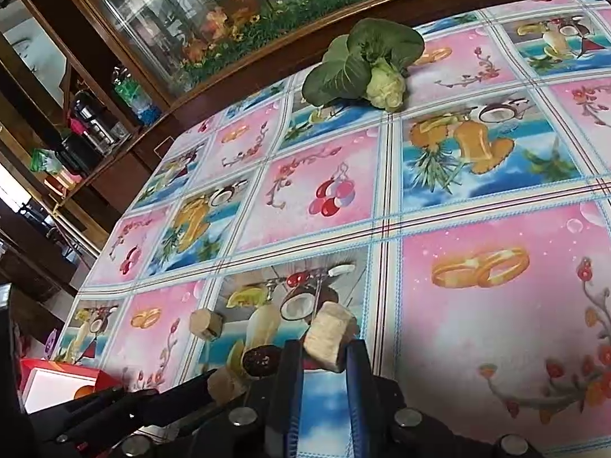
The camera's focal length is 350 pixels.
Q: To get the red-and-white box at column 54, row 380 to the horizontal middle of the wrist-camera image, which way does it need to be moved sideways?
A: right
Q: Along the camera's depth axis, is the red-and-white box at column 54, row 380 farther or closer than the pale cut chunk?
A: farther
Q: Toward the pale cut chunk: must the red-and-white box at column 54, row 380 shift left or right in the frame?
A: right
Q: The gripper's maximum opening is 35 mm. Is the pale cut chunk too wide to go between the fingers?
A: nope
